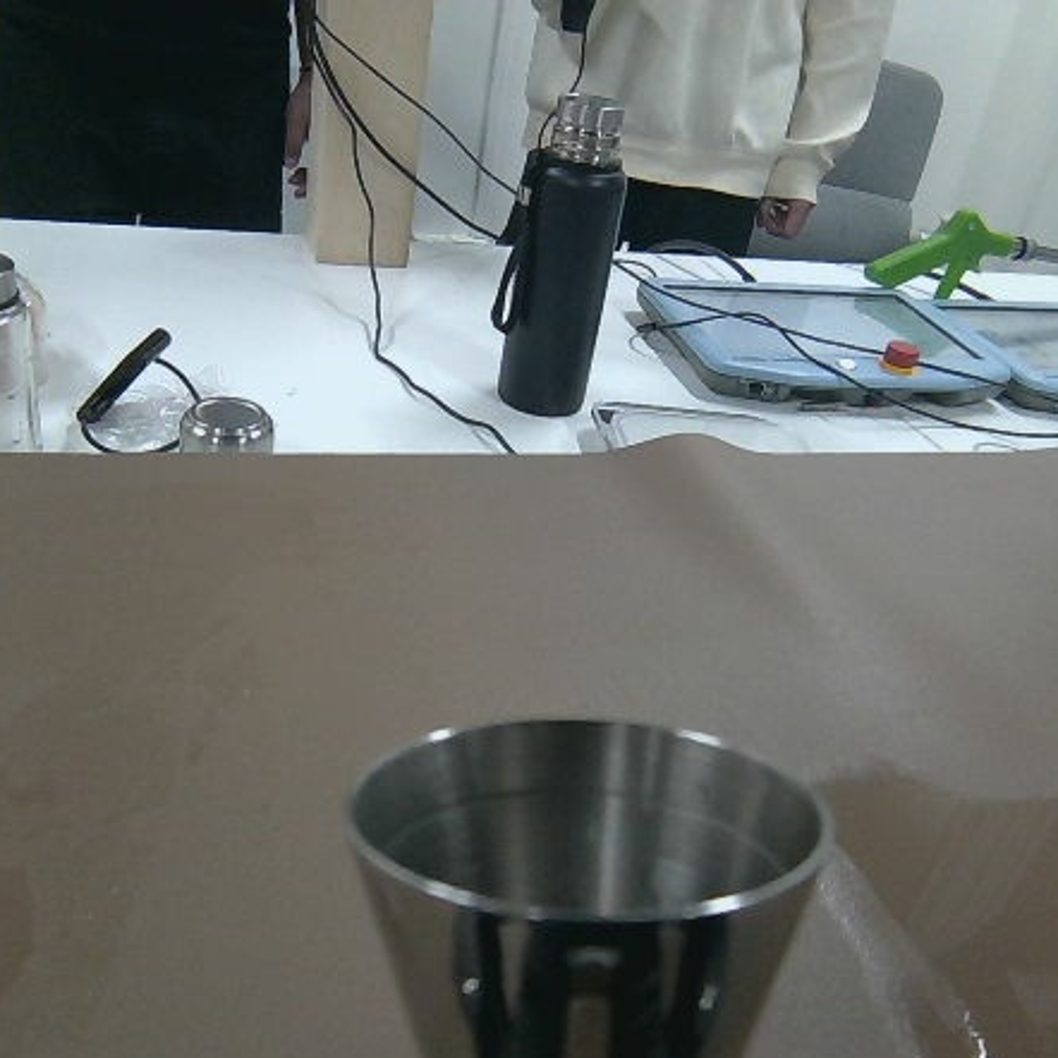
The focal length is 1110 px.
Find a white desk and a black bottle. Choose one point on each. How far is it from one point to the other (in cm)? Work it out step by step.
White desk: pixel (403, 396), depth ≈ 86.2 cm
Black bottle: pixel (561, 266), depth ≈ 80.4 cm
Difference in the image plane ≈ 14.4 cm
Depth difference = 86.2 − 80.4 = 5.8 cm
Straight-line distance = √(difference in the image plane² + depth difference²) = √(14.4² + 5.8²) = 15.5 cm
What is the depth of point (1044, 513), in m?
0.599
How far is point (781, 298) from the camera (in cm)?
110.1
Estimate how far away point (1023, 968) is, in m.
0.334
